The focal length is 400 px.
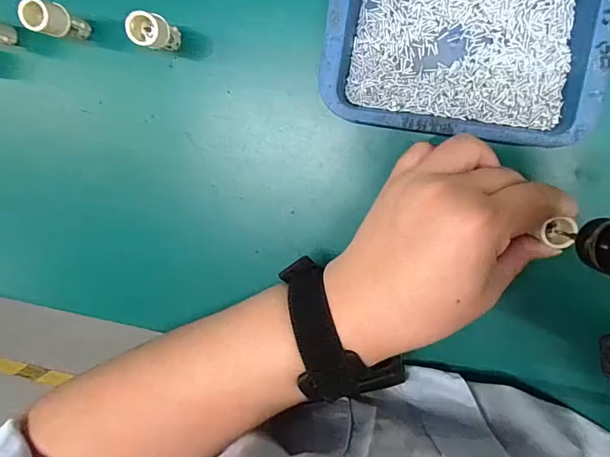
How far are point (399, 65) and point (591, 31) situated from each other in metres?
0.105

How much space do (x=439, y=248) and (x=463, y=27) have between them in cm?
14.4

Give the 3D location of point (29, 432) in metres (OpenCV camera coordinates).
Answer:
(-0.148, 0.109, 0.233)

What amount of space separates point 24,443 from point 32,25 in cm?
23.9

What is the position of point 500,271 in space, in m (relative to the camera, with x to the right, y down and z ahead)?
(0.107, 0.022, 0.214)

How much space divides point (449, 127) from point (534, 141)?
0.160ft

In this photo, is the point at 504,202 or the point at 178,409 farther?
the point at 178,409

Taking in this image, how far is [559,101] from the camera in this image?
8.79 inches

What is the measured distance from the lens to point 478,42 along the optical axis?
231 mm

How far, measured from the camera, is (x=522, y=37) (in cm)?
22.5

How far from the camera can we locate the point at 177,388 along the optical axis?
0.224m

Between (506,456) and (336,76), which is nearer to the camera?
(506,456)

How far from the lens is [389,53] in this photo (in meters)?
0.242

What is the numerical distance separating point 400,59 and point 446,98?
3.8cm

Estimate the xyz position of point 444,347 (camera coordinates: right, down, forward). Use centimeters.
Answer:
(9.5, 7.9, 27.3)

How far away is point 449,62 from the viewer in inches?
9.34

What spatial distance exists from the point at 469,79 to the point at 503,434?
203 millimetres

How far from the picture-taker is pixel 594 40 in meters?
0.204

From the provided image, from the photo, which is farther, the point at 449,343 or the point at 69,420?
the point at 449,343

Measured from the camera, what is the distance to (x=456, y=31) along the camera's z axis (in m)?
0.232

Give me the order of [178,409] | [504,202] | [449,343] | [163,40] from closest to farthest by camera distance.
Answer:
[504,202]
[178,409]
[163,40]
[449,343]

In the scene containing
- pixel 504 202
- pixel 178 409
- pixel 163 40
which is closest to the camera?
pixel 504 202

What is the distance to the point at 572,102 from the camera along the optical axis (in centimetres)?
21.6
